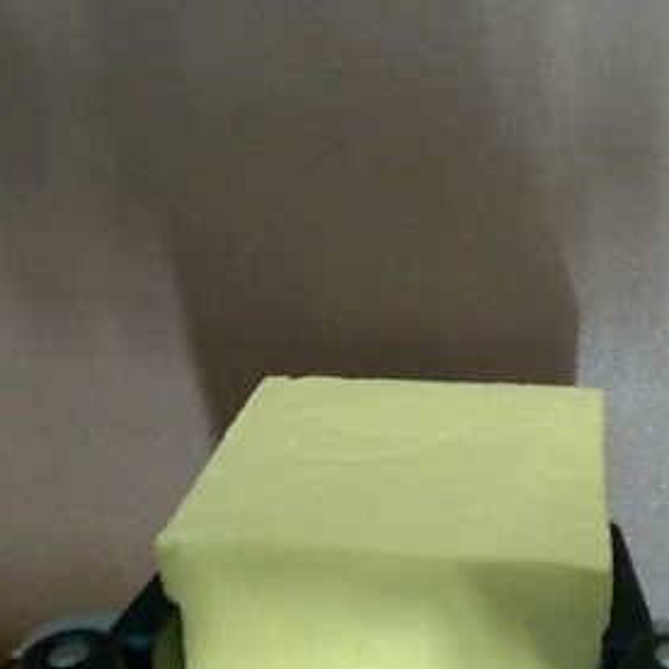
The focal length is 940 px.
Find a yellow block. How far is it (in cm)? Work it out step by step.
Location: (386, 553)
Edges: (173, 596), (609, 596)
Size in pixels = 609 - 173 = 436 px
Actual size ≈ 5.9 cm
Depth = focal length * actual size / size in pixels = 940 * 5.9 / 436 = 12.7 cm
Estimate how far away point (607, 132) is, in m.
0.174
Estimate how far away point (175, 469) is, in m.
0.198
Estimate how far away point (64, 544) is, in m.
0.205
